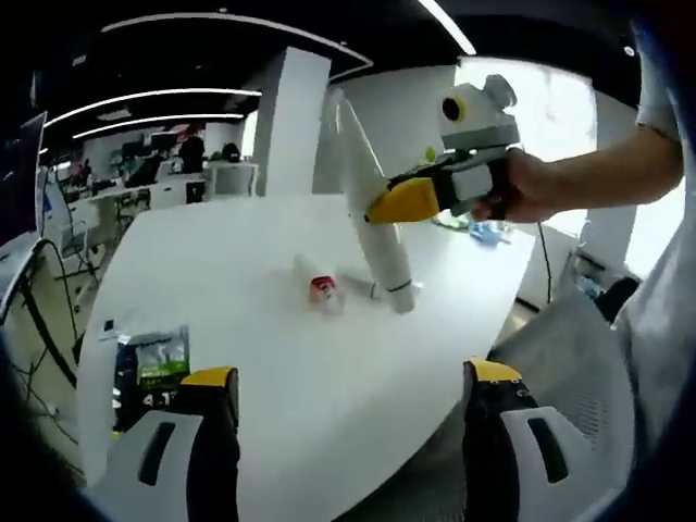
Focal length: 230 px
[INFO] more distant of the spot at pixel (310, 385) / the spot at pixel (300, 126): the spot at pixel (300, 126)
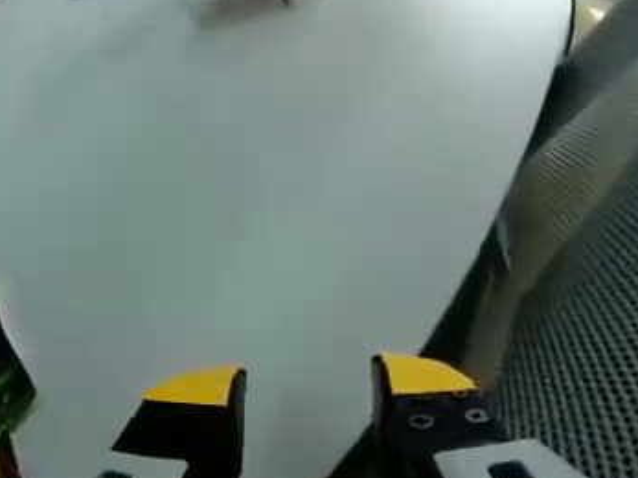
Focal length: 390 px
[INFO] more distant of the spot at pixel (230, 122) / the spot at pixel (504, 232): the spot at pixel (230, 122)
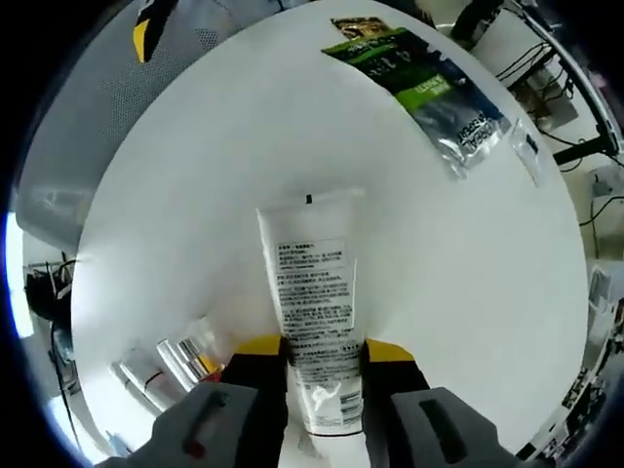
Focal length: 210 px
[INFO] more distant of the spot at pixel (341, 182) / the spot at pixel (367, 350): the spot at pixel (341, 182)
